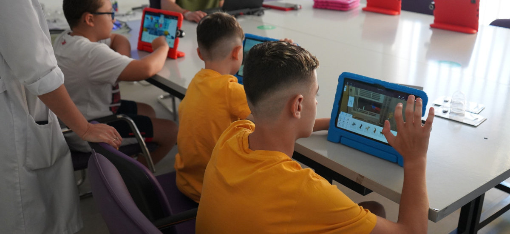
(1) I'm about to grab the tablet with red case at pixel (x=159, y=28). How wide is it (meters)? Round it. Tell me briefly.
Solution: That'd be about 0.3 meters.
(2) Find the depth of the boy with short haircut at pixel (x=211, y=100). Report lengths in meters. Round it. Tell me briefly.
Solution: Approximately 2.4 meters.
(3) Next, the distance between the boy with short haircut at pixel (x=211, y=100) and the chair armrest at pixel (x=133, y=129). Report lengths in meters. Round it. Tell me briefly.
Solution: It comes to 0.5 meters.
